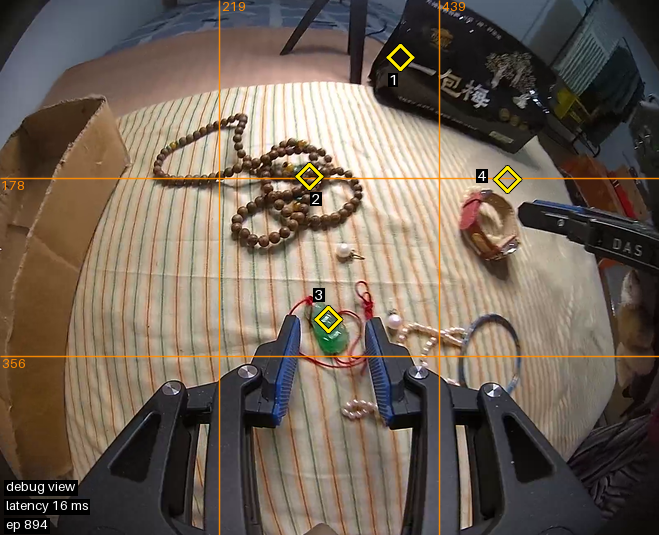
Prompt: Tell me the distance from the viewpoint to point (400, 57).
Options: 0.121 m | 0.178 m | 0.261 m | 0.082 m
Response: 0.178 m

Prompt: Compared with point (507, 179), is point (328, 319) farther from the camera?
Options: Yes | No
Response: No

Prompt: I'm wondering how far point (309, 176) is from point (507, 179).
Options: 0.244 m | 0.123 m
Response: 0.244 m

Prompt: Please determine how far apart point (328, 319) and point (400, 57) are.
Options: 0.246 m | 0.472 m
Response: 0.246 m

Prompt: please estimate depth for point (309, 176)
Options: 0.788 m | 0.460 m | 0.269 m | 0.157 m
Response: 0.157 m

